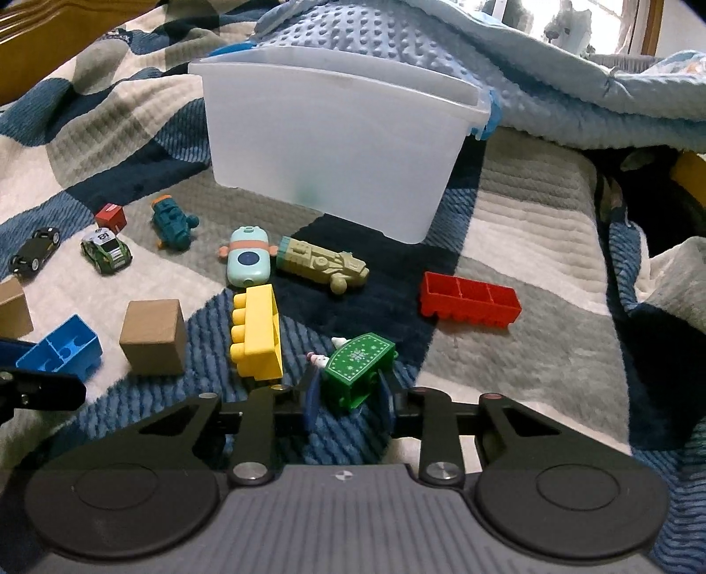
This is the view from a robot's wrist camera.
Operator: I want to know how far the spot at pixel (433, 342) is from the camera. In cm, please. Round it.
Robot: Around 21 centimeters.
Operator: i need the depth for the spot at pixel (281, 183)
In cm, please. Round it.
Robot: Around 30 centimeters.
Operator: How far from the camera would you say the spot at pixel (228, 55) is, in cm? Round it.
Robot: Around 26 centimeters.
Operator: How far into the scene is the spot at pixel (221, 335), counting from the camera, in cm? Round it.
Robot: Around 18 centimeters.
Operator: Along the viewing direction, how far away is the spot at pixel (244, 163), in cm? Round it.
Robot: Around 30 centimeters.
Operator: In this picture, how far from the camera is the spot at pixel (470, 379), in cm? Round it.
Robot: Around 19 centimeters.
